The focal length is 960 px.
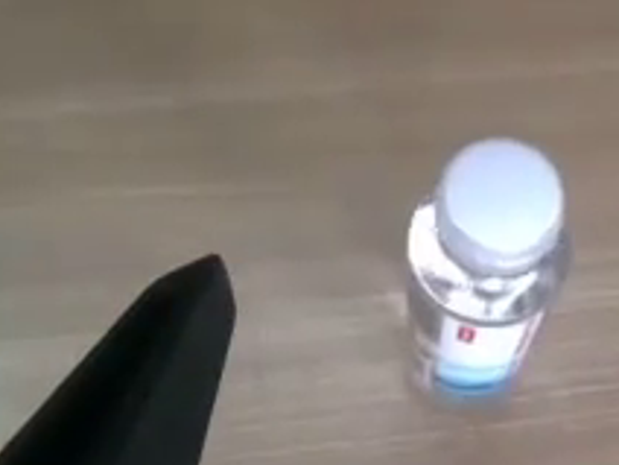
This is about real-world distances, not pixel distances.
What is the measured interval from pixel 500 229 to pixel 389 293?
16.9 cm

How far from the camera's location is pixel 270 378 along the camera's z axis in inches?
18.32

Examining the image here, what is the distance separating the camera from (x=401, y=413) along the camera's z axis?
1.499ft

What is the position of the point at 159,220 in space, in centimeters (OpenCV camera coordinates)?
(-6.9, -0.4, 49.2)

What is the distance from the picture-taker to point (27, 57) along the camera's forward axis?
0.52m

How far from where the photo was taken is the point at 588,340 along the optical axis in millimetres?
466

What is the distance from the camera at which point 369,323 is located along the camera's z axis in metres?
0.47

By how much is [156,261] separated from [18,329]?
67 mm

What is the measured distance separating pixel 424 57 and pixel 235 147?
11.1 cm

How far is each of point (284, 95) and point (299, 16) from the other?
46 mm

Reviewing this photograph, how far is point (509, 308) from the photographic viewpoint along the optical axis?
1.112ft

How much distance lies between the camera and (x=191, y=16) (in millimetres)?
529

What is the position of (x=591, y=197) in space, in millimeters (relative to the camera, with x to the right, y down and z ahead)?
(149, -20, 493)

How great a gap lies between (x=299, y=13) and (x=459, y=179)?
9.32 inches

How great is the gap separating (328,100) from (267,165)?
4.7cm

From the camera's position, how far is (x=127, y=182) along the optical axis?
498 mm

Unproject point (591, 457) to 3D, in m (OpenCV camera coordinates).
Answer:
(0.137, 0.110, 0.444)

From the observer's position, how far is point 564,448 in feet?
1.46
